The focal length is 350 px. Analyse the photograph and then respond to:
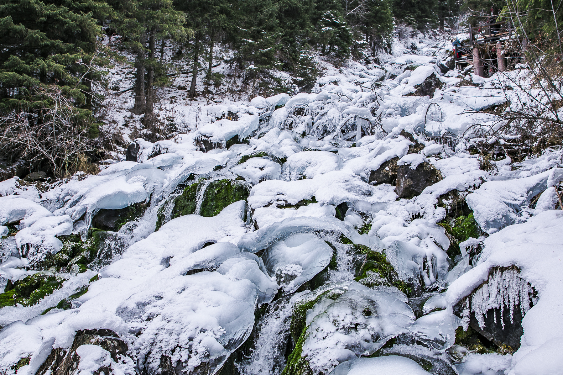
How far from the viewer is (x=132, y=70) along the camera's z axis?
50.4ft

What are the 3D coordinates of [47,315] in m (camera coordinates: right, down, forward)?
(-2.92, 1.60, 4.33)

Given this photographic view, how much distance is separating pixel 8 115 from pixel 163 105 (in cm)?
615

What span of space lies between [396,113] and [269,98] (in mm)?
4784

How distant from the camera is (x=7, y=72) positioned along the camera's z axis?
319 inches

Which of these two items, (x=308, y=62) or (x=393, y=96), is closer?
(x=393, y=96)

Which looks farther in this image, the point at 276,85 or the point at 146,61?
the point at 276,85

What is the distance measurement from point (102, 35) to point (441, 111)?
360 inches

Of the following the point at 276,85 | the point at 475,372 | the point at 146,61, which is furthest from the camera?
the point at 276,85

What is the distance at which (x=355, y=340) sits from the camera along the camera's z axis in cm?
322

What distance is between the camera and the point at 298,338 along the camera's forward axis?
3.54 m

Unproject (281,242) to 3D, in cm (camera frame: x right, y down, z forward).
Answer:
(-1, 76, 481)

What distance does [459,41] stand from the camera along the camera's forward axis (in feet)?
41.2

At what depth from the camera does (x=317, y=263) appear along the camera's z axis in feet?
14.3

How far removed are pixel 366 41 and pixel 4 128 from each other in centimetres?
1943

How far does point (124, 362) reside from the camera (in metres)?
3.30

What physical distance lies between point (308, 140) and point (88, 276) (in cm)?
574

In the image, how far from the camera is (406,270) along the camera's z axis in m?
4.39

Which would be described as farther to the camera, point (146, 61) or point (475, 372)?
point (146, 61)

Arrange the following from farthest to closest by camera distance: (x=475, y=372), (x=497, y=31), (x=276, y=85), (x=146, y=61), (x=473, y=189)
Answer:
(x=276, y=85), (x=146, y=61), (x=497, y=31), (x=473, y=189), (x=475, y=372)

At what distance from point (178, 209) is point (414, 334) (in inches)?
186

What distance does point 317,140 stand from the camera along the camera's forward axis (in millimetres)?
9057

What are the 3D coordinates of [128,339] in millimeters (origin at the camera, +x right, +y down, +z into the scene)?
(-1561, 1553, 3529)
